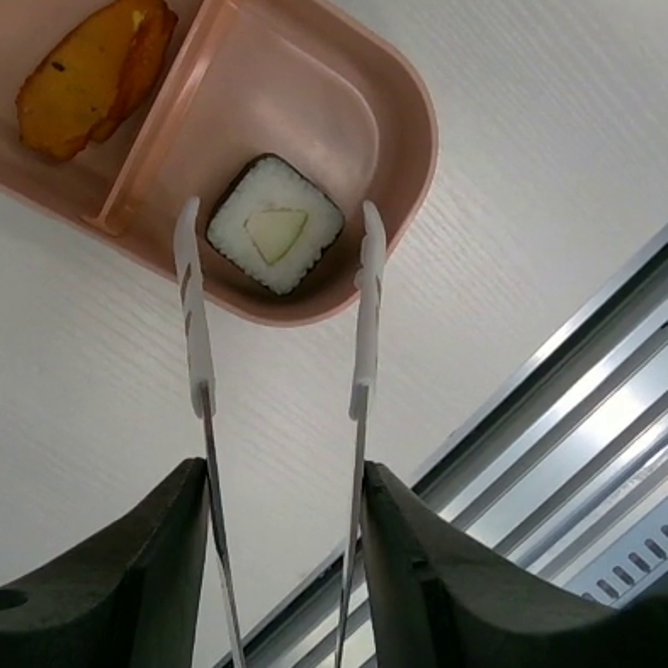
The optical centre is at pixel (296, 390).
Operator: Along the camera's axes (x right, y down, z forward), how many metres is the white roll from the gripper's fingertips in x, in y, and in z? Make each value positive if it lies on that axis's positive side of the fingertips.
Robot: (-0.006, -0.079, 0.093)
